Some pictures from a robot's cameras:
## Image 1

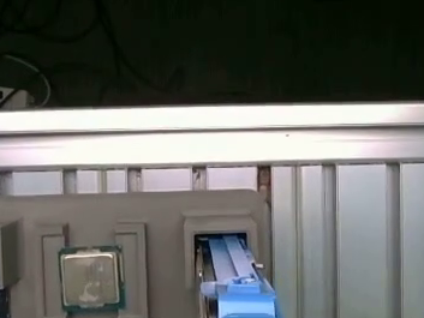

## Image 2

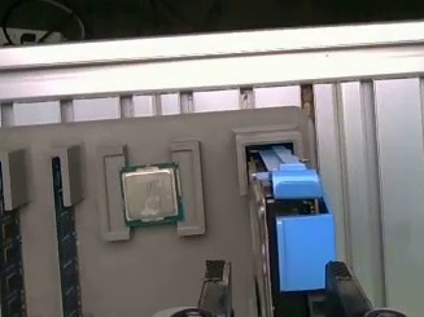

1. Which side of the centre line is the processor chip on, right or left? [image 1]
left
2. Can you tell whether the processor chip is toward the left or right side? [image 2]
left
